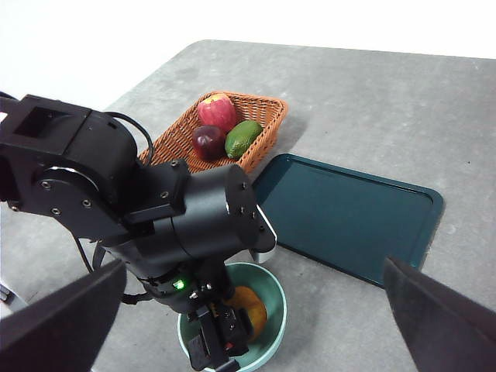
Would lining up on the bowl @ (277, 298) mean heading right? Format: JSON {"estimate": true}
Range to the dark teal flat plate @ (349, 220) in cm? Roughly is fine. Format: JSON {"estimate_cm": 48}
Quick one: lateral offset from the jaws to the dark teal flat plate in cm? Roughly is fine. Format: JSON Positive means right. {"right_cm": 13}
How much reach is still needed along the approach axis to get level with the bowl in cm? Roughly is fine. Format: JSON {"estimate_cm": 21}
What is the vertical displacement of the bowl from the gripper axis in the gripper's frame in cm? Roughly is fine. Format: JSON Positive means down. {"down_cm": 19}
